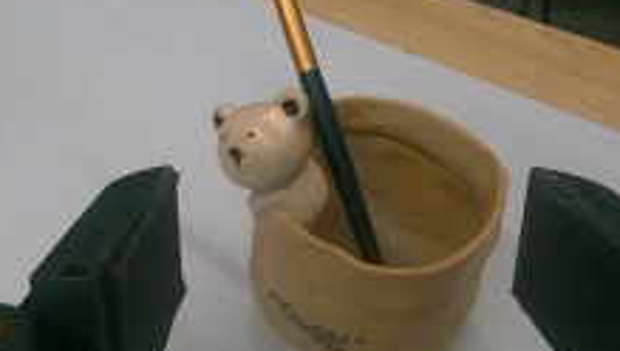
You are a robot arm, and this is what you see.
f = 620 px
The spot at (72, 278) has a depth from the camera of 2.7 inches.
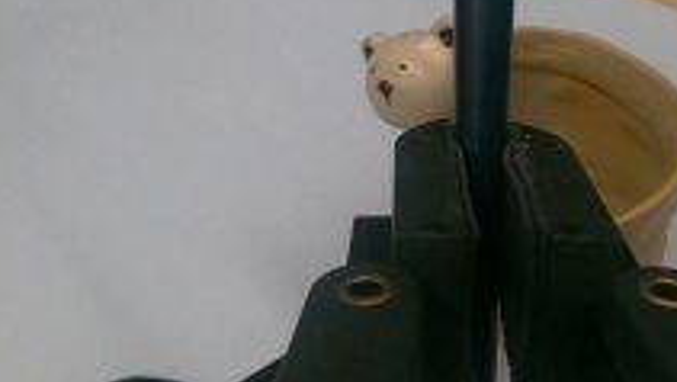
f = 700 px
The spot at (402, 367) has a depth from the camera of 2.4 inches.
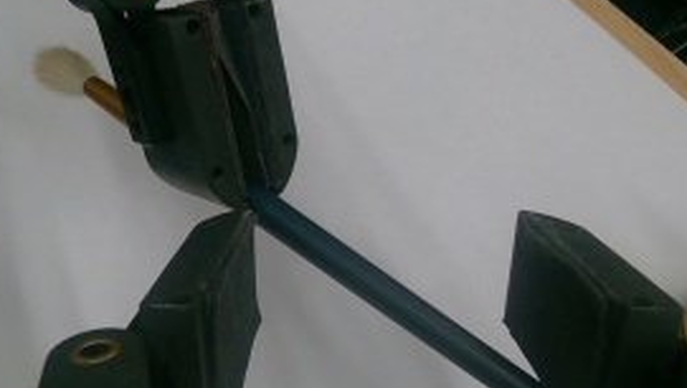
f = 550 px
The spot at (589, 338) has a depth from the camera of 3.0 inches.
